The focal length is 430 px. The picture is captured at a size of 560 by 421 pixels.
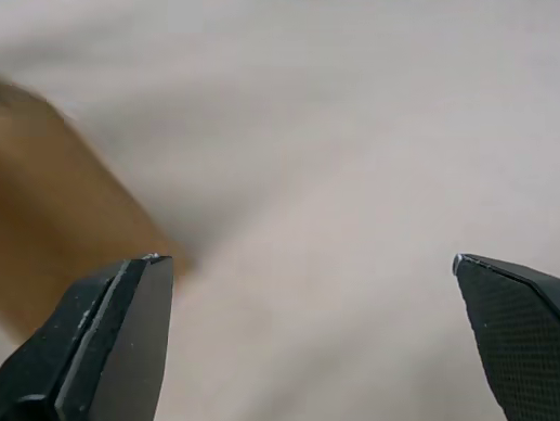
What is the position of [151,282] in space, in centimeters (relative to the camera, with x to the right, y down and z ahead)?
(-2.5, 1.4, 8.2)

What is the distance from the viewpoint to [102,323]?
6.4 centimetres

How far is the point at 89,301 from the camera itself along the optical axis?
6.7 centimetres

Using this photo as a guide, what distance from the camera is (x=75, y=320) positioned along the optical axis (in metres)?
0.063

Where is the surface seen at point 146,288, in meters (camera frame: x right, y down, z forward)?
(-0.024, 0.014, 0.078)

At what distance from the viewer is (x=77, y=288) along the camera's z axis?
0.231 feet

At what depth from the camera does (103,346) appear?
0.198ft

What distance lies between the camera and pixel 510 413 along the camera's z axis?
8.1cm

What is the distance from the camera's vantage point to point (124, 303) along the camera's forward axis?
0.068 metres

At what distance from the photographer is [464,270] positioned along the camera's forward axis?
0.101m

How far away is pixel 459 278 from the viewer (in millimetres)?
103

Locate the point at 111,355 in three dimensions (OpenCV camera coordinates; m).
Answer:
(-0.024, 0.021, 0.060)
